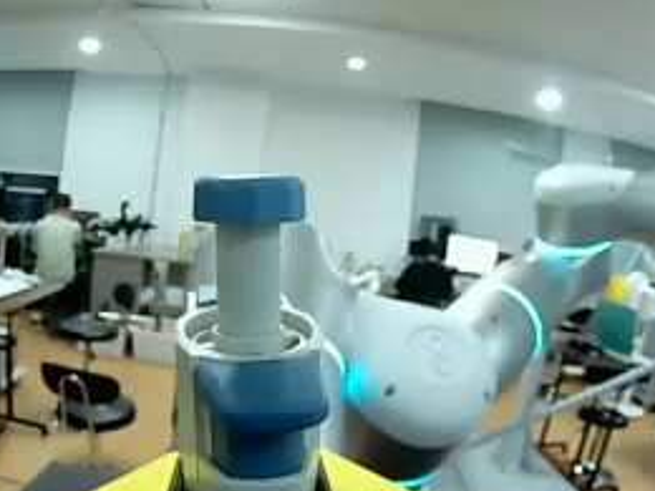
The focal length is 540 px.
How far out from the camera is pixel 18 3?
3296 mm

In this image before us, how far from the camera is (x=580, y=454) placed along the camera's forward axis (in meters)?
2.348

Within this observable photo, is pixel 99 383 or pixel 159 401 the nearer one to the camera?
pixel 99 383

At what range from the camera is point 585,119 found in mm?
5177

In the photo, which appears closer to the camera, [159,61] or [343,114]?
[159,61]

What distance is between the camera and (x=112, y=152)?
5.087 meters

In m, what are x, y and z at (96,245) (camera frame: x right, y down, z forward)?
(-1.925, -0.004, 4.202)

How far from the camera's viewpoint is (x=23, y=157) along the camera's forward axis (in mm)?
4953

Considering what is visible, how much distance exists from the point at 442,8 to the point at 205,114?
271.2cm

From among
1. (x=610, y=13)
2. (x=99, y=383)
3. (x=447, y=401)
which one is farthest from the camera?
(x=610, y=13)

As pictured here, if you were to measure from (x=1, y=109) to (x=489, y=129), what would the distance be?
17.389ft

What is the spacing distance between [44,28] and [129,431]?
3.237 metres

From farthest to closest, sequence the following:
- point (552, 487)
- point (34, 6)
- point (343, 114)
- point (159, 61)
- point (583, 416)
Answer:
point (343, 114)
point (159, 61)
point (34, 6)
point (583, 416)
point (552, 487)

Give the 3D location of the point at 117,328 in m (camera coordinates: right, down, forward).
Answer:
(-1.058, 0.425, 2.542)

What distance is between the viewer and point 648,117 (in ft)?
14.609

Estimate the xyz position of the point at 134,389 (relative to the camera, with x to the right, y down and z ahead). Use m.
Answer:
(-1.171, 0.894, 3.066)

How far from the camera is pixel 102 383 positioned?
165.9 cm

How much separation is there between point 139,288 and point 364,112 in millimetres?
2892

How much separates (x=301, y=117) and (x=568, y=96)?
2.620 m

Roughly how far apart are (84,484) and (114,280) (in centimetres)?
331.8

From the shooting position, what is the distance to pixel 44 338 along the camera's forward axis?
365.4 cm

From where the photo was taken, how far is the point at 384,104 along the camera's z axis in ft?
17.542

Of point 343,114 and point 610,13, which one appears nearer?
point 610,13
